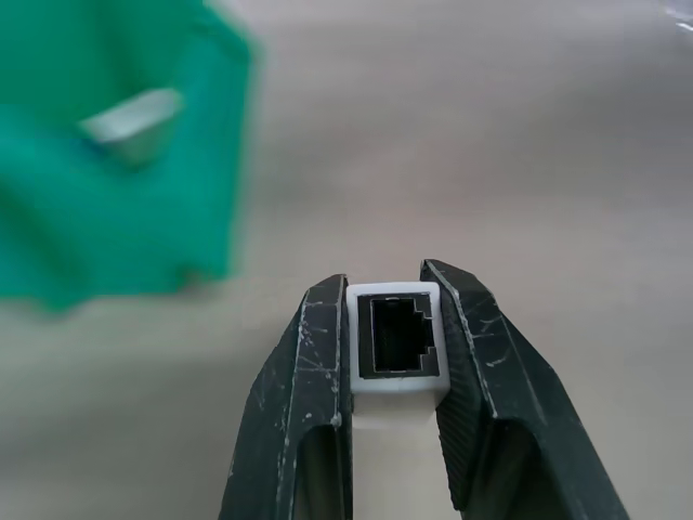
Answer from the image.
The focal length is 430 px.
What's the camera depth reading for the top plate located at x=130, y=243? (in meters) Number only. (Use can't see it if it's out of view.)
can't see it
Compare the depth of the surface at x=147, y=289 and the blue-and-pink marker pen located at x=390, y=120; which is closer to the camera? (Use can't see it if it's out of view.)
can't see it
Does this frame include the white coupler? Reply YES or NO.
YES
